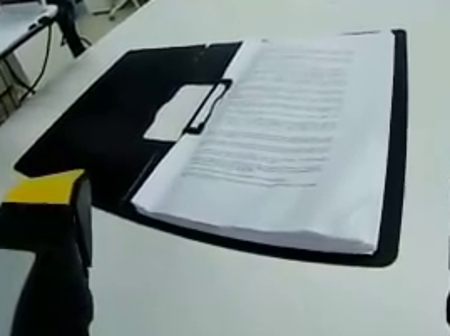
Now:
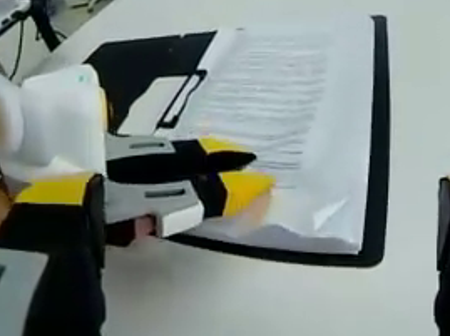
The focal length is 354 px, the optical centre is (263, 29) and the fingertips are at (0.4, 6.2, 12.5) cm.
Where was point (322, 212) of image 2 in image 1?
[341, 214]
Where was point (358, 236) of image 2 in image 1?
[374, 237]
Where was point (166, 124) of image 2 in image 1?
[192, 130]
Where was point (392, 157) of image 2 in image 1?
[408, 162]
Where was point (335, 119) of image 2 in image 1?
[355, 125]
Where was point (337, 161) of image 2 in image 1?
[355, 165]
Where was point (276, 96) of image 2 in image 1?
[299, 103]
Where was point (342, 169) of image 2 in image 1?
[360, 173]
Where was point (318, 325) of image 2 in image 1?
[333, 320]
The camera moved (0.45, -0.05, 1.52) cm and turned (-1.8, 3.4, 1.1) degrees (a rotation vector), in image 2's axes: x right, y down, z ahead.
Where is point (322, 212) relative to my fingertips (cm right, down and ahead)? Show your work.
Same point in image 1: (341, 214)
Lens distortion: too large to triangulate
Estimated depth ≈ 21.4 cm
Right of the camera ≈ 4.0 cm
Down from the camera ≈ 12.4 cm
Offset = (right, down, depth) − fingertips = (4.0, 12.4, 21.4) − (0.4, 6.2, 12.5) = (3.6, 6.2, 8.9) cm
Between the fingers? no
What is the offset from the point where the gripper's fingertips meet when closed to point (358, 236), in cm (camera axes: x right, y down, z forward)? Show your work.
Same point in image 1: (374, 237)
Lens distortion: too large to triangulate
Estimated depth ≈ 19.2 cm
Right of the camera ≈ 6.1 cm
Down from the camera ≈ 13.2 cm
Offset = (right, down, depth) − fingertips = (6.1, 13.2, 19.2) − (0.4, 6.2, 12.5) = (5.7, 7.0, 6.7) cm
Between the fingers? no
